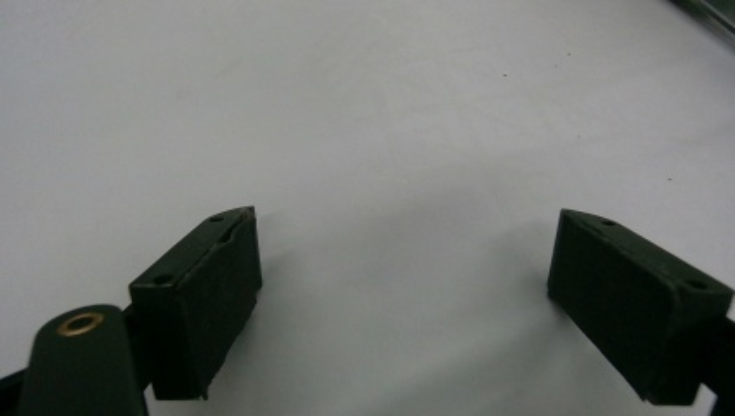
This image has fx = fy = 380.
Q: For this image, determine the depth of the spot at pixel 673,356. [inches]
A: 2.9 inches
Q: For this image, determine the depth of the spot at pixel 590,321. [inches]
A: 3.8 inches
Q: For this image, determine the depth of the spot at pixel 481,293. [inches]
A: 5.8 inches
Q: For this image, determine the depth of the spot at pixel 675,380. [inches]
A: 3.0 inches
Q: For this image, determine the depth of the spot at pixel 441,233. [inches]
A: 6.3 inches
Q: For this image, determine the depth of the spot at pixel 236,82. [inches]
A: 7.6 inches
